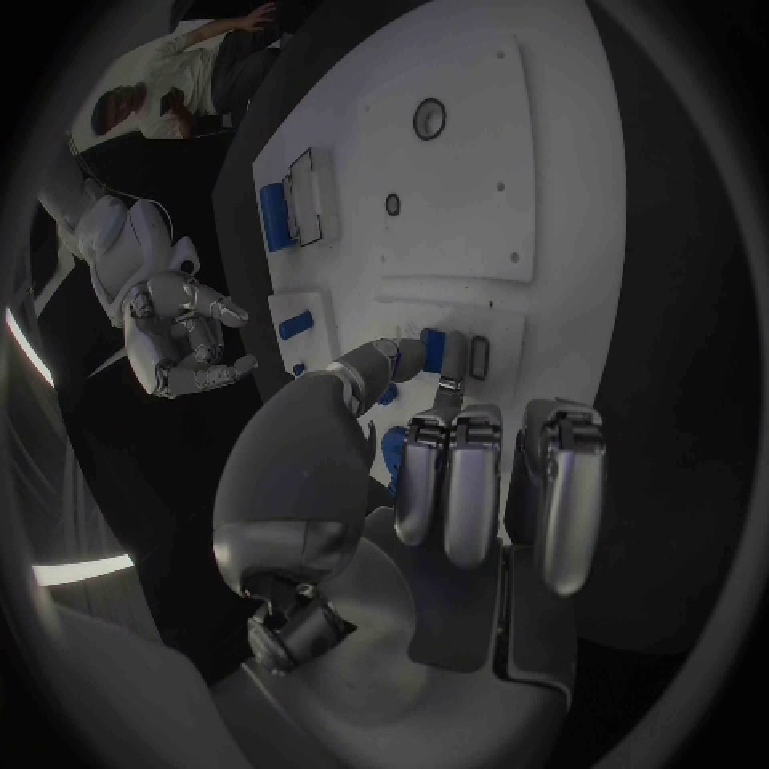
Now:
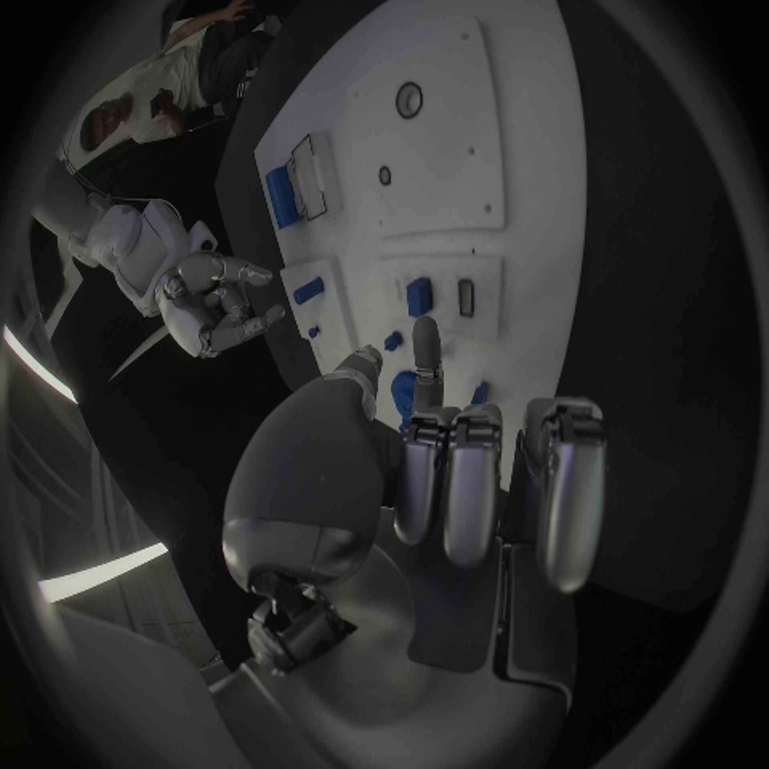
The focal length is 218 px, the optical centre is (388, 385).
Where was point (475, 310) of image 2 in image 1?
[488, 372]
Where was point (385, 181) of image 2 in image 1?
[392, 211]
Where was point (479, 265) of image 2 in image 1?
[498, 321]
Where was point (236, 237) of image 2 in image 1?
[227, 254]
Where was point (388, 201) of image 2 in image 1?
[394, 234]
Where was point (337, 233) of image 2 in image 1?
[331, 264]
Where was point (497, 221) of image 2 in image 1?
[525, 274]
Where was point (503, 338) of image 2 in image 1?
[517, 405]
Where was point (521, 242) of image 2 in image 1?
[548, 300]
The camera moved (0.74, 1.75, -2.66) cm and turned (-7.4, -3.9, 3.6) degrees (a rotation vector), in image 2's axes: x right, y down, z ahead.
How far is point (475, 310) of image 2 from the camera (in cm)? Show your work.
Match in image 1: (488, 372)
Lens distortion: too large to triangulate
Depth by eye: about 15.2 cm
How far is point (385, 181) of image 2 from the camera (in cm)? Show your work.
Match in image 1: (392, 211)
Lens distortion: too large to triangulate
Depth by eye: about 14.4 cm
